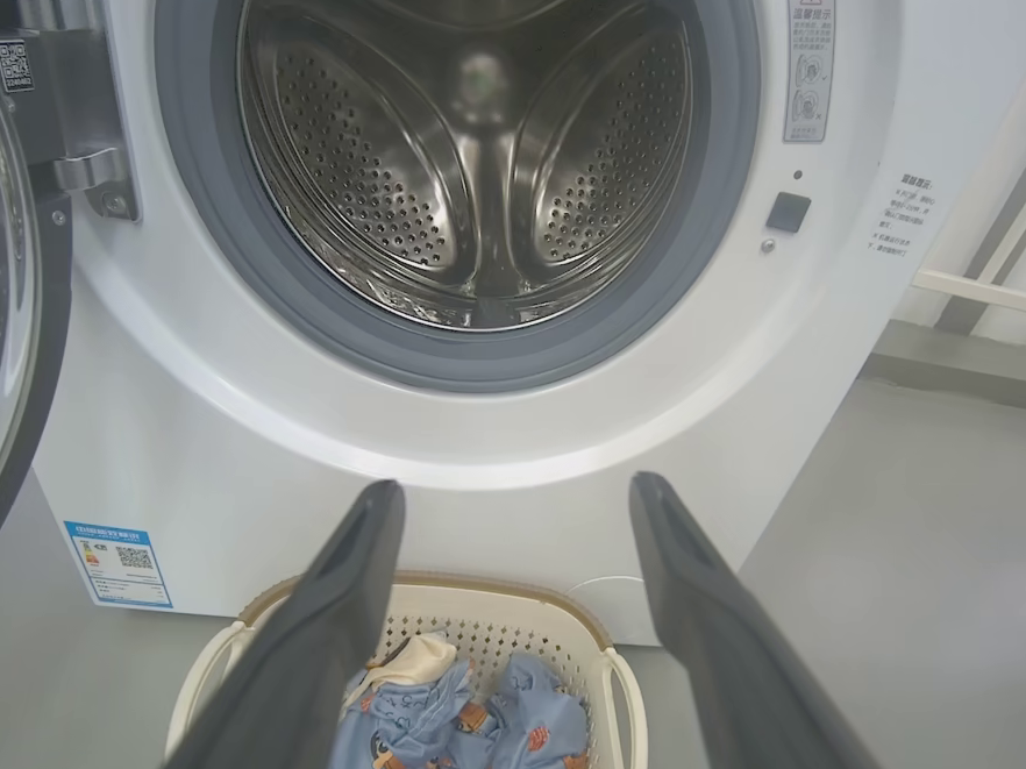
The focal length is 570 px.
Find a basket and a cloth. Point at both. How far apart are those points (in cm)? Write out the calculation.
Basket: at (504, 619), depth ≈ 47.0 cm
Cloth: at (540, 761), depth ≈ 38.2 cm
Gap in the image plane ≈ 6.8 cm
Depth gap = 47.0 − 38.2 = 8.8 cm
Distance = √(gap in the image plane² + depth gap²) = √(6.8² + 8.8²) = 11.1 cm
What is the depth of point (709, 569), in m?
0.082
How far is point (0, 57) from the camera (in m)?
0.235
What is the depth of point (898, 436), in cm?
104.2
